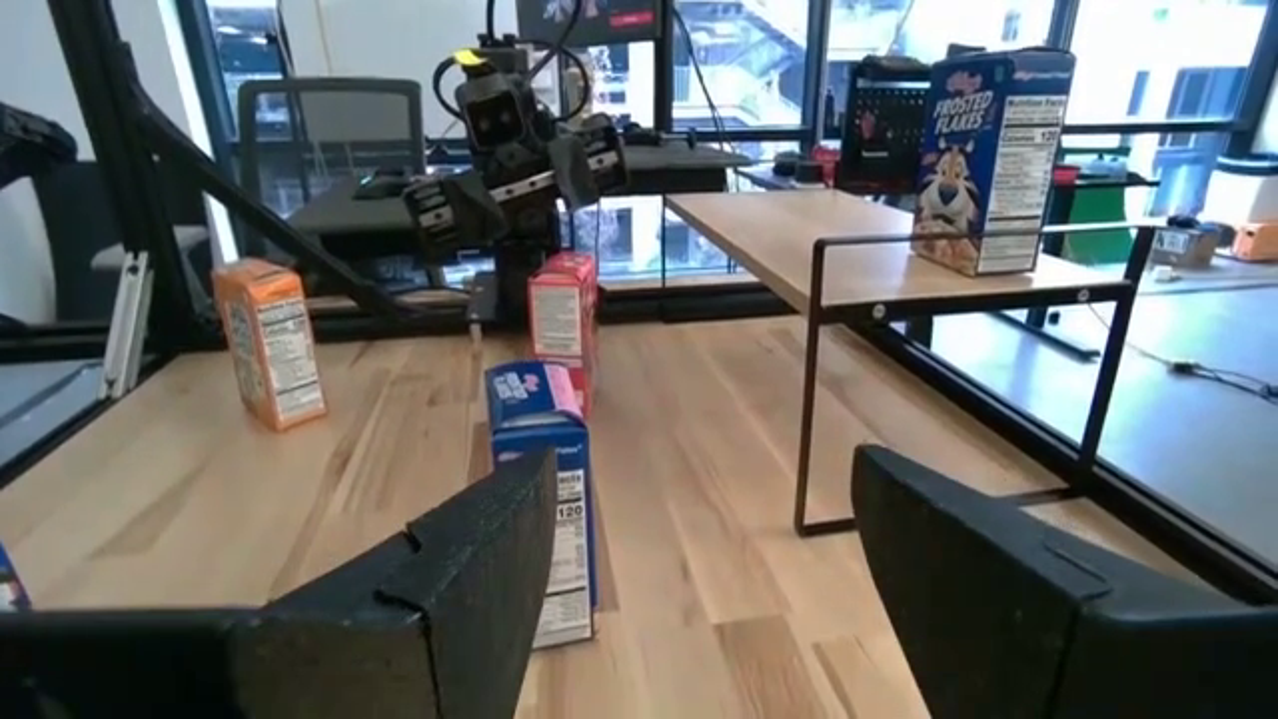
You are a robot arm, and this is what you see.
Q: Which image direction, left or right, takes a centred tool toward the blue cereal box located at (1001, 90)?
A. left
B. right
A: B.
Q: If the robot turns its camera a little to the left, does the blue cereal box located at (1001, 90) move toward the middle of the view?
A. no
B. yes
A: A.
